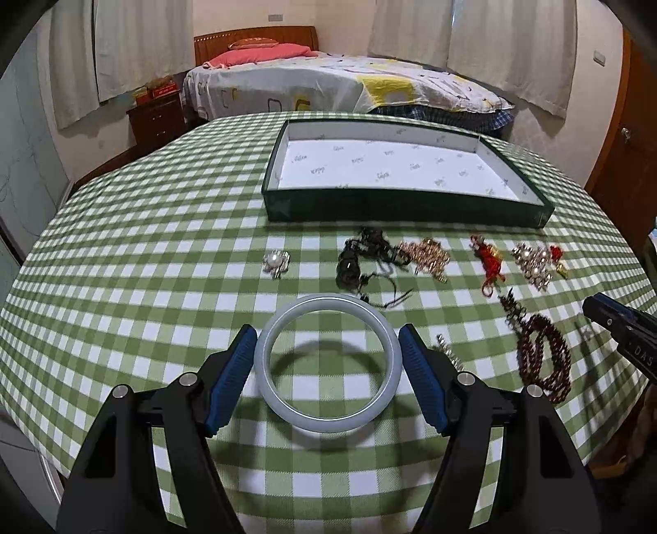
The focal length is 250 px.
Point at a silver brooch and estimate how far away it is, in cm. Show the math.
Location: (274, 262)
Opposite edges: (262, 264), (288, 264)
Apparent size = 288 - 262 = 26 px
True size ≈ 2.0 cm
Depth = focal length · true size / apparent size = 250 · 2.0 / 26 = 19.2 cm
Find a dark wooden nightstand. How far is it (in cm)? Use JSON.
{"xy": [156, 121], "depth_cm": 140.2}
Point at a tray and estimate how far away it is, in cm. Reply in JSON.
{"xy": [329, 169], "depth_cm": 28.4}
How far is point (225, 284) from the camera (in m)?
0.176
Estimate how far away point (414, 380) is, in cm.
8.9
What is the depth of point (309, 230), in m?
0.215
